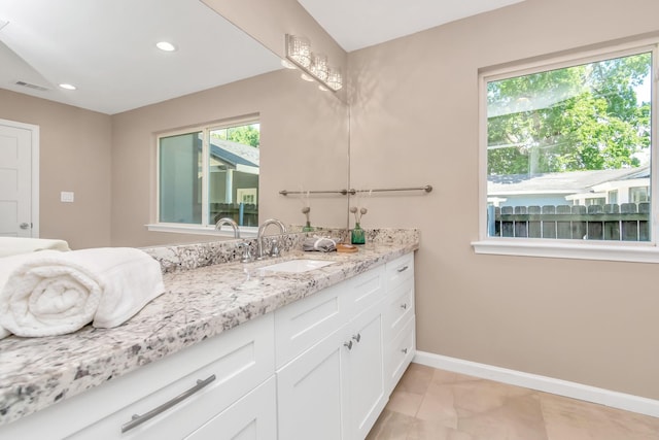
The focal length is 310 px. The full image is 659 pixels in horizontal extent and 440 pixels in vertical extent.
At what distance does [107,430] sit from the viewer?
48 cm

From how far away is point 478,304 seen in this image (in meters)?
2.07

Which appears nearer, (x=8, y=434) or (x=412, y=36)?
(x=8, y=434)

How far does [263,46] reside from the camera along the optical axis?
5.61 ft

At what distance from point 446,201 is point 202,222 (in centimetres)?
157

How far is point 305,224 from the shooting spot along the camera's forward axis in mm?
2162

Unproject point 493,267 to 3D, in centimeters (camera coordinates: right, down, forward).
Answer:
(106, 31, 202)

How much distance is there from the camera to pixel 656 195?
1.71 metres

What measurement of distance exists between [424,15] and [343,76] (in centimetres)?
71

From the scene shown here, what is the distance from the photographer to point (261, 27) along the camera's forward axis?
1.71m

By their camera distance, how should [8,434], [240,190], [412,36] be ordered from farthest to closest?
[412,36]
[240,190]
[8,434]

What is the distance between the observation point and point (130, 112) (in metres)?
1.12

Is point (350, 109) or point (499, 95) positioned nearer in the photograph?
point (499, 95)

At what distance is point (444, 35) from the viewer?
2156 millimetres

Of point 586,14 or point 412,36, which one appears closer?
point 586,14

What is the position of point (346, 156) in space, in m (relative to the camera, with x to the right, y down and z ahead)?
(0.14, -0.51, 2.51)

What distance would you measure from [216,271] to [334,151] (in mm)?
1483

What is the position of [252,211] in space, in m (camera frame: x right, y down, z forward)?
(-0.41, -0.04, 1.68)

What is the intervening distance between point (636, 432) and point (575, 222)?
3.58 ft

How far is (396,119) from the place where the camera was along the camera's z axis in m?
2.31

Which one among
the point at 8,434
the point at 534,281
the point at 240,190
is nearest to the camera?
the point at 8,434

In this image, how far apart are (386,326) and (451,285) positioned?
0.74m

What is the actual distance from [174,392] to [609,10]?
2615mm
